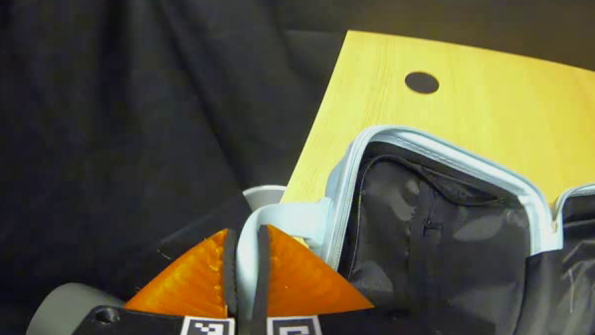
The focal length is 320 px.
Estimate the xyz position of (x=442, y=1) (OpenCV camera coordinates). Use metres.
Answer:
(0.248, -0.282, 0.410)

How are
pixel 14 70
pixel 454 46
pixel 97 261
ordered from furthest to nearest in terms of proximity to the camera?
pixel 97 261
pixel 454 46
pixel 14 70

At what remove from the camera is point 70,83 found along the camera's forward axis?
431 millimetres

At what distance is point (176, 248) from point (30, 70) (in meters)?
0.593

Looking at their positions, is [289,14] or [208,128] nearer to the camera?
[289,14]

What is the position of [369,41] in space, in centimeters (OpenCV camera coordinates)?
(12.8, -23.3, 48.7)

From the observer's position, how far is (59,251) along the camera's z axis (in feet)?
1.691

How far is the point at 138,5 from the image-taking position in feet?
1.543

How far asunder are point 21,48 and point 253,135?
1.900 ft

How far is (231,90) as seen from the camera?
681 mm

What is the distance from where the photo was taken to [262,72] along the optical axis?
0.643 meters

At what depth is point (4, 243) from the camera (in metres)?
0.401

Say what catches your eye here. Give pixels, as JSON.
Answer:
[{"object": "yellow wooden table", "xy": [511, 104]}, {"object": "light-blue suitcase", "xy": [540, 213]}]

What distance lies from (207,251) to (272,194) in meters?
0.797

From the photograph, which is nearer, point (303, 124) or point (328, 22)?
point (328, 22)

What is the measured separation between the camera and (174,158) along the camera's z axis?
0.691 meters

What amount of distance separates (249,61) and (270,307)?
2.007ft

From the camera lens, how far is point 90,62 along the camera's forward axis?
0.444 meters
